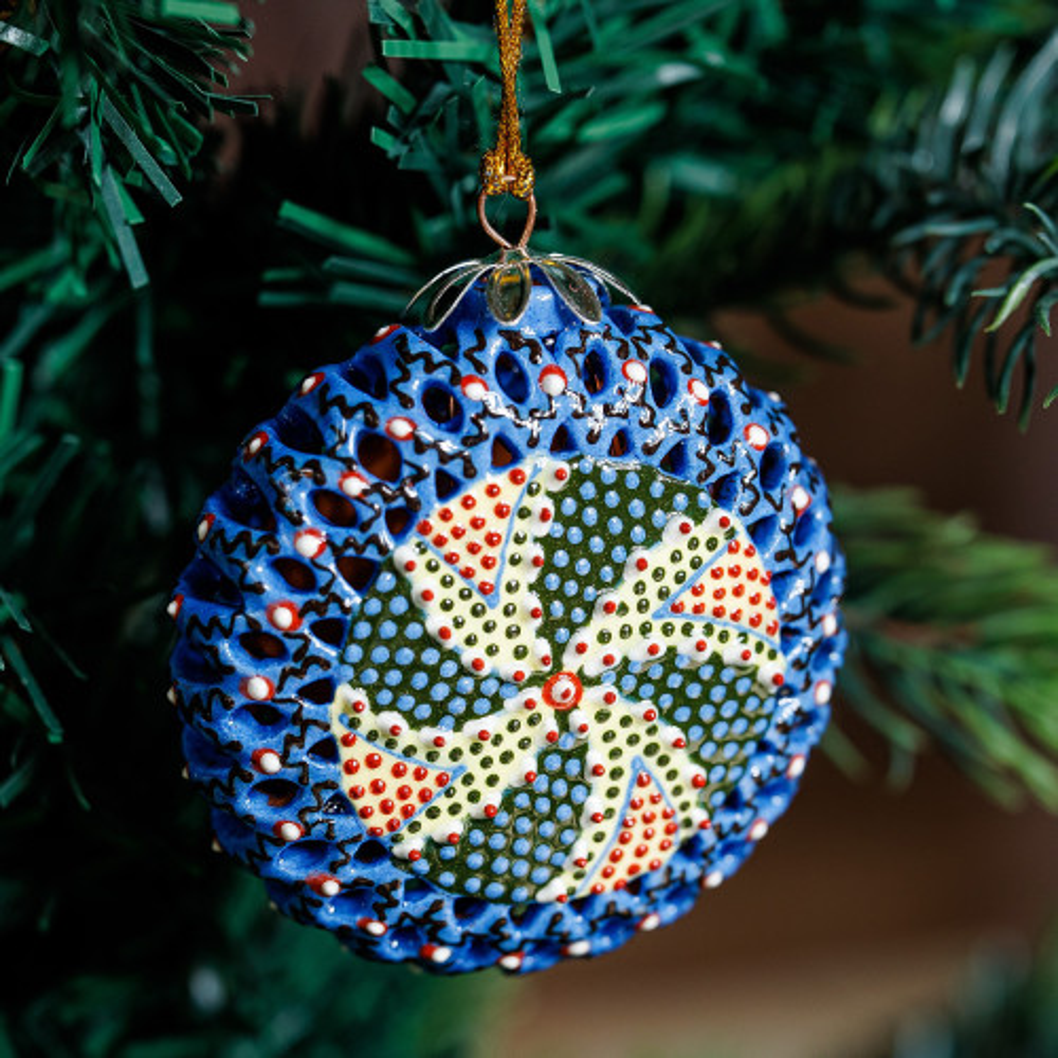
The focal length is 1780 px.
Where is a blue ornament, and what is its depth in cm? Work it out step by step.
Pixel: (508, 627)
Edges: (331, 925), (686, 341)
Apparent span = sqrt((686 - 331)^2 + (925 - 341)^2) = 683 px
Actual span: about 7.0 cm
Depth = focal length * actual span / apparent span = 1780 * 7.0 / 683 = 18.2 cm
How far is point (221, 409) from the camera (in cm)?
21.7
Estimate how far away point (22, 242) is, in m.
0.206
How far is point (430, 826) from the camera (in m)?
0.185
